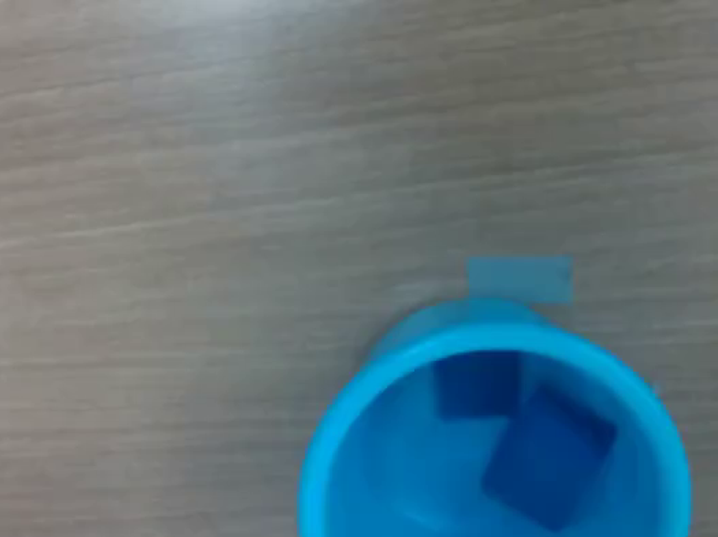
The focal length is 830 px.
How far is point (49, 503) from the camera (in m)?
0.29
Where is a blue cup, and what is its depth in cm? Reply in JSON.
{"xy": [495, 457], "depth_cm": 27.2}
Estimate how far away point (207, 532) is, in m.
0.30
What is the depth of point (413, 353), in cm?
20.1
